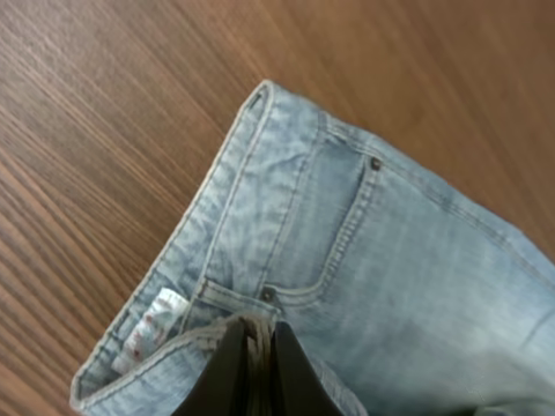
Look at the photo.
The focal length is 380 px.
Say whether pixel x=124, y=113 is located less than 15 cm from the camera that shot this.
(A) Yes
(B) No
(B) No
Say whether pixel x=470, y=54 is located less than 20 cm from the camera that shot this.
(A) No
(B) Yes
(A) No
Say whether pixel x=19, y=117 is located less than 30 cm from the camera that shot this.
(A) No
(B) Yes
(B) Yes
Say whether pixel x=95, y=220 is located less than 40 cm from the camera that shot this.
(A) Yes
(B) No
(A) Yes
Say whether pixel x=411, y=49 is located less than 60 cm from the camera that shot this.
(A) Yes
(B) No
(A) Yes
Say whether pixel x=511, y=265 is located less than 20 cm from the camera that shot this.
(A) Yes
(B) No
(B) No
